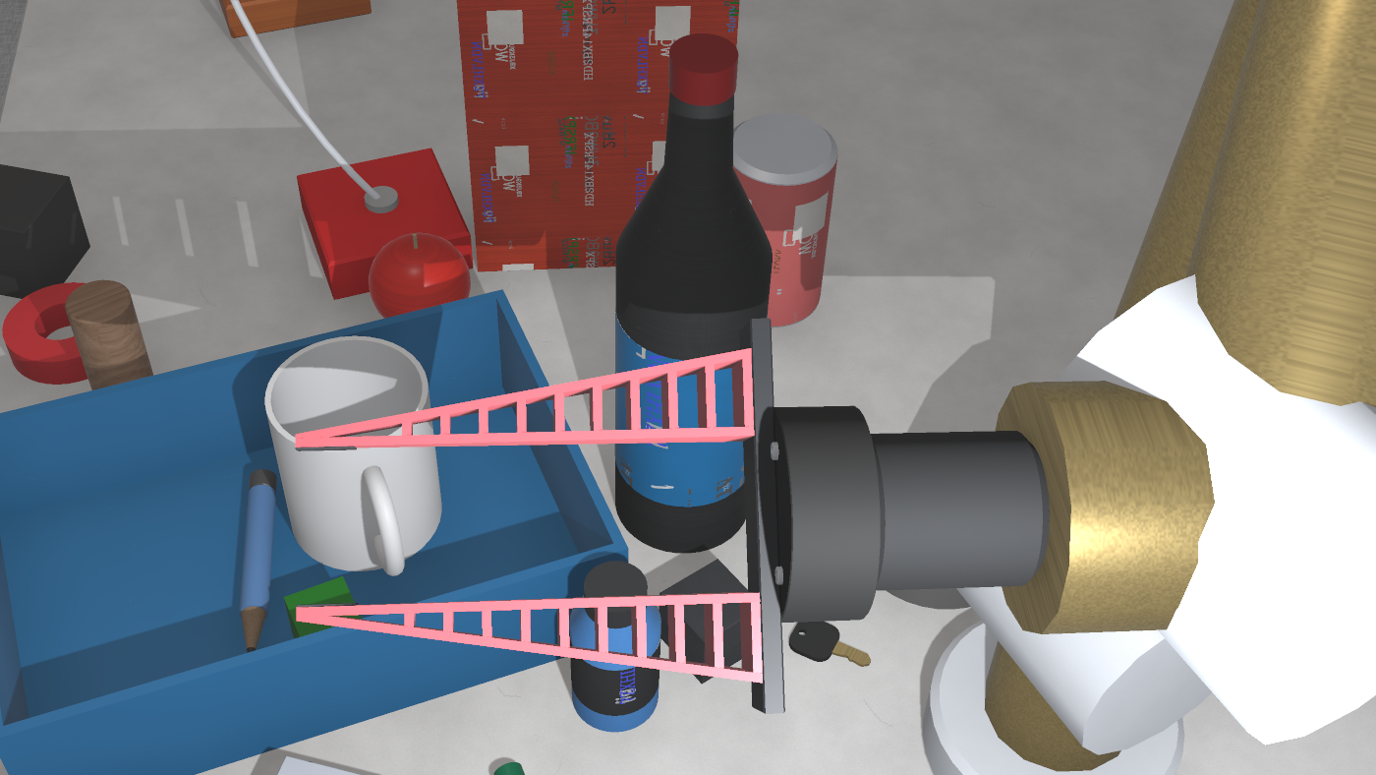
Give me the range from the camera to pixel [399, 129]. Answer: 1.156 meters
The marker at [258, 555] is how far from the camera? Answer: 0.871 meters
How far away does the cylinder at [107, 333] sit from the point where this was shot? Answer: 0.901 meters
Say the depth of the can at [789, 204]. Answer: 0.953 meters
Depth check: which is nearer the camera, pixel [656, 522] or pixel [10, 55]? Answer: pixel [656, 522]
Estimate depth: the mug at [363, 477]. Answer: 0.828 meters
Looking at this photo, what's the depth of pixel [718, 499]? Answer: 0.878 meters
